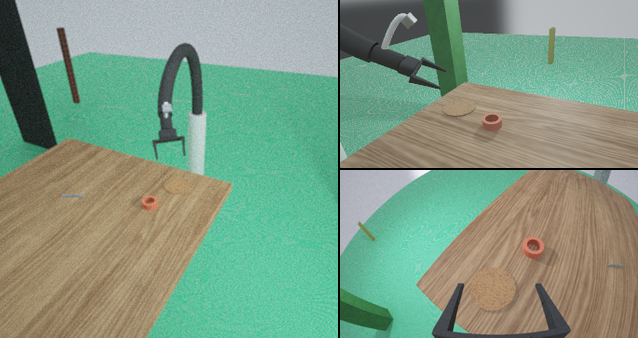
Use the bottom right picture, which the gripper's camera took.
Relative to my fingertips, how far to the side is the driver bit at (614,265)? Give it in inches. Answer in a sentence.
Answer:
The off-center distance of the driver bit at (614,265) from the gripper centerline is 12.9 in right.
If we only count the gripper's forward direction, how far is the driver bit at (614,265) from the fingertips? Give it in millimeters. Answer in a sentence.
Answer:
The axial distance from the jaws to the driver bit at (614,265) is 72 mm.
